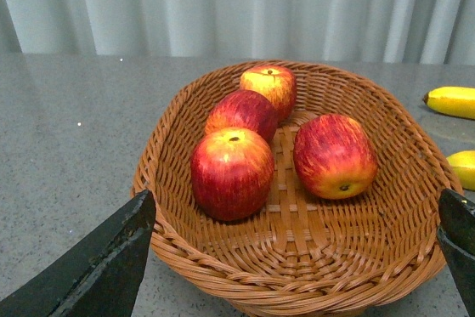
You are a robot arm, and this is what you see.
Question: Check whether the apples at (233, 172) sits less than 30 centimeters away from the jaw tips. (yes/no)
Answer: yes

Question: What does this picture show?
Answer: A brown wicker basket holding four red and yellow apples sits on a speckled grey surface, with yellow objects at the right and dark gripper fingers at both sides.

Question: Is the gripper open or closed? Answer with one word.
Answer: Open

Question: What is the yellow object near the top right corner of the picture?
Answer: A banana, partly in view

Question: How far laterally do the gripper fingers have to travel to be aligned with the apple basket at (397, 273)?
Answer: right 6 centimeters

